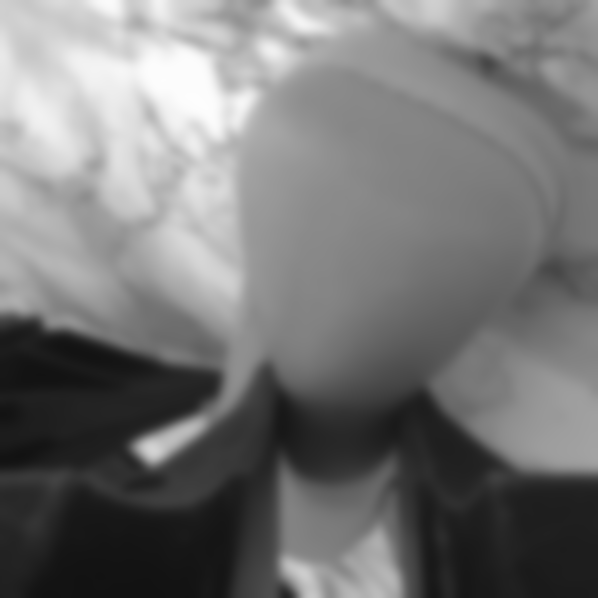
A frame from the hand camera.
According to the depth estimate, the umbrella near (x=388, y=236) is 9.9 cm from the camera.
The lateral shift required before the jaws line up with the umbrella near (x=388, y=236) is 0.9 cm to the right.
